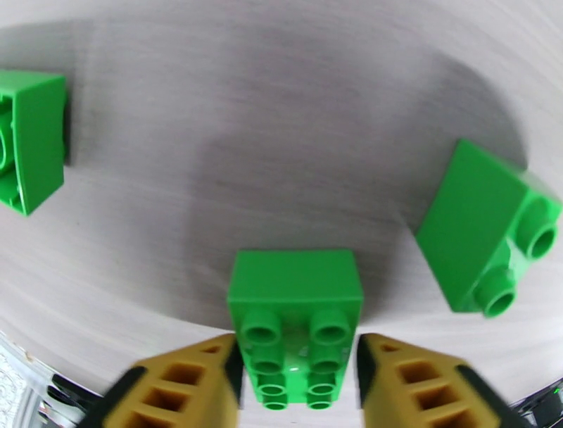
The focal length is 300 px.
- Which is farther out, the spot at pixel x=193, y=362 or the spot at pixel x=406, y=306?
a) the spot at pixel x=193, y=362 b) the spot at pixel x=406, y=306
- b
- Camera-to-spot at pixel x=260, y=227 range?
a) 5cm b) 8cm
- b
- what is distance of the spot at pixel x=61, y=168 to the camera
a) 14cm b) 9cm c) 6cm d) 4cm
- c
- Which would the camera see as farther away: the spot at pixel x=445, y=328 or the spot at pixel x=343, y=286?
a) the spot at pixel x=445, y=328 b) the spot at pixel x=343, y=286
- a
- Estimate depth: the spot at pixel x=123, y=217.
a) 13cm b) 7cm c) 21cm
- b
